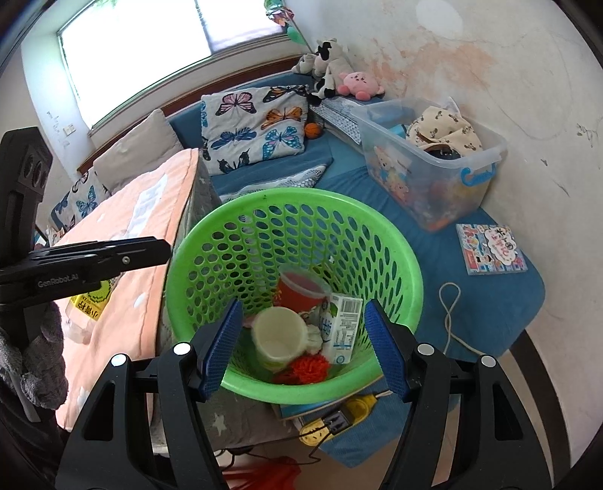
- Need depth of point (386, 180) from the camera. Tell me briefly.
- Point (386, 180) is at a depth of 68.6 centimeters.
- So how far away from us is point (173, 202) in this picture? Tell me briefly.
- The z-distance from the camera to point (173, 202) is 39.6 centimeters.
- Who's farther from the camera here, point (112, 286) or point (443, 162)? Tell me briefly.
- Of point (112, 286) and point (443, 162), the one with the larger depth is point (443, 162).
- depth from camera for point (359, 101)
Tell me briefly.
- From the viewpoint of this photo, point (359, 101) is 88.4 centimeters away.
- What is the distance between the camera and point (345, 339)? Tell me briefly.
- The depth of point (345, 339) is 31.9 centimeters.
- What's the as-the-crow-flies distance from point (359, 101) to point (386, 180)? Tell me briefly.
- The Euclidean distance from point (359, 101) to point (386, 180) measures 48.0 centimeters.
- What's the distance from my viewpoint to point (382, 365)? Tell me briefly.
- Along the camera's viewing axis, point (382, 365) is 8.7 centimeters out.
